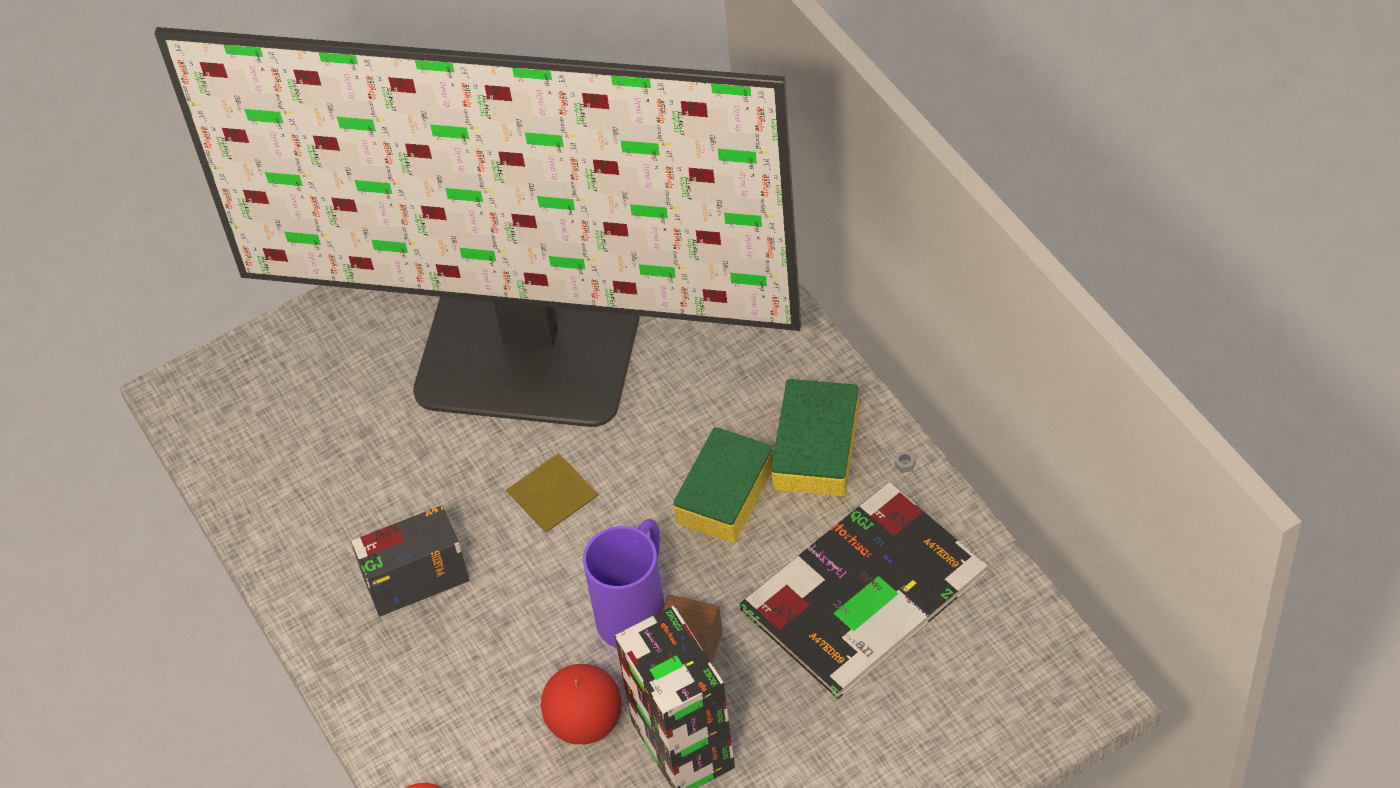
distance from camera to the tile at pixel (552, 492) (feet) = 8.4
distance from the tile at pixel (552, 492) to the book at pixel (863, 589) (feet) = 1.1
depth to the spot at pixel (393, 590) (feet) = 8.1
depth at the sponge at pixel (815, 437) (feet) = 8.3
